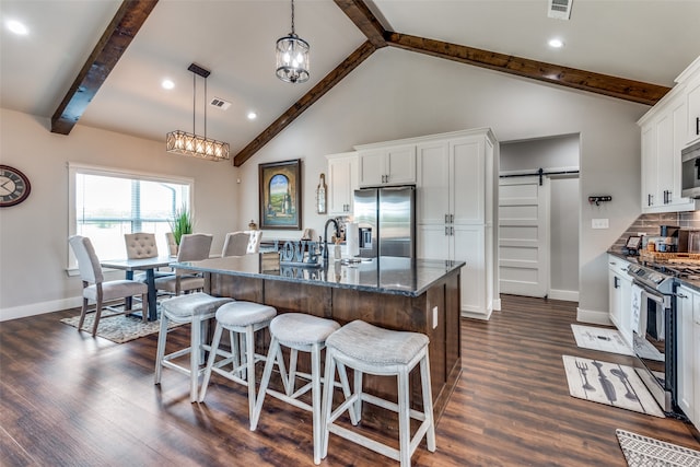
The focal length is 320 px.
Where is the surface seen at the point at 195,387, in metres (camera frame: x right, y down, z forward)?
(-1.09, 1.09, 2.25)

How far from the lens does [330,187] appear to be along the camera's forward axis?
560 cm

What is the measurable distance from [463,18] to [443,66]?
124 centimetres

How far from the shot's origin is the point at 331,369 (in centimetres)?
171

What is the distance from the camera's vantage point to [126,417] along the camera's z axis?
2098mm

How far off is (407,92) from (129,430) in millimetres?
5174

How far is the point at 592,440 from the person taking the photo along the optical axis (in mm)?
1859

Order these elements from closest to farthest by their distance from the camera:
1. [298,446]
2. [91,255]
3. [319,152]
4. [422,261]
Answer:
[298,446] → [422,261] → [91,255] → [319,152]

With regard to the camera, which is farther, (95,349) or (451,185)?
(451,185)

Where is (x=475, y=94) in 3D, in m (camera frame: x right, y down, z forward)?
(1.79, -1.99, 4.56)

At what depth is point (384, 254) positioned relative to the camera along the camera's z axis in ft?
15.2

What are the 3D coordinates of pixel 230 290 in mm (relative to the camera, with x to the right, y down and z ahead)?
(-1043, 496, 2779)

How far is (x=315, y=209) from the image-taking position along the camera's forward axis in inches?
241

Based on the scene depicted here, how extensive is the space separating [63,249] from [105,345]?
232cm

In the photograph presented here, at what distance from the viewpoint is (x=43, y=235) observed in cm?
451

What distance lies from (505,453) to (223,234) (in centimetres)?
645

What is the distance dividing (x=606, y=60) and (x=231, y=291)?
4.34 meters

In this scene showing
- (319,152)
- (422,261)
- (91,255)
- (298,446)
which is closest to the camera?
(298,446)

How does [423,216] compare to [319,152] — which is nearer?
[423,216]

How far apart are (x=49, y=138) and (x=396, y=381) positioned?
18.8ft

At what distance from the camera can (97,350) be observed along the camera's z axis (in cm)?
321

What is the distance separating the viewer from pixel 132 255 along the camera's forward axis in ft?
15.3

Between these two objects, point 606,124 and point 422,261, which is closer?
point 422,261
